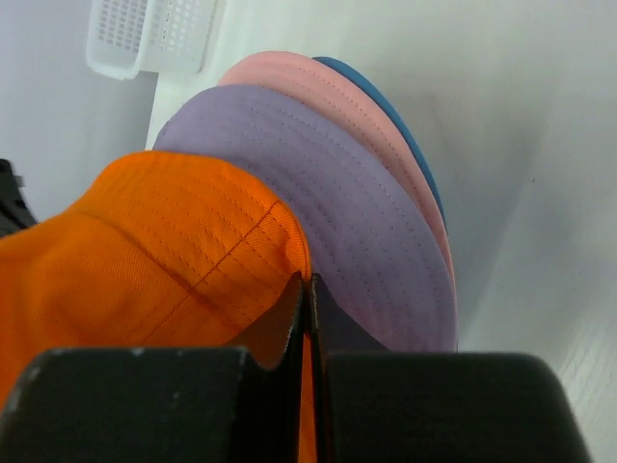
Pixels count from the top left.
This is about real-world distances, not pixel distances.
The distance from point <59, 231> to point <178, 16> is 474 mm.
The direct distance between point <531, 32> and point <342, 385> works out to 317 mm.
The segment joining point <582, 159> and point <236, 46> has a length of 446 mm.
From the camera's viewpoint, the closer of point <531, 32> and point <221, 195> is point <221, 195>.
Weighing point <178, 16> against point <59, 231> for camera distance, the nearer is point <59, 231>.
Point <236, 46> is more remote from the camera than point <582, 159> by 277 mm.
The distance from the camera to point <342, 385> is 33 mm.
